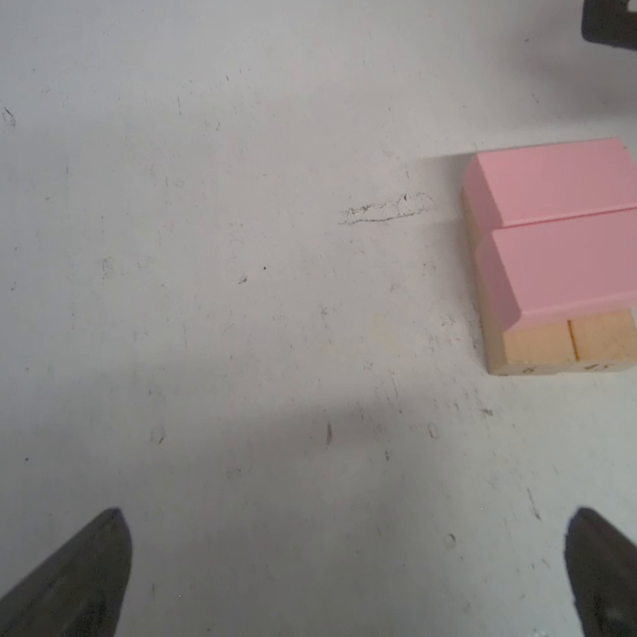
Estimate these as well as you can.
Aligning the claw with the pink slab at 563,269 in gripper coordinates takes 3 inches right and 1 inch up.
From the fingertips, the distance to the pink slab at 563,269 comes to 4 inches.
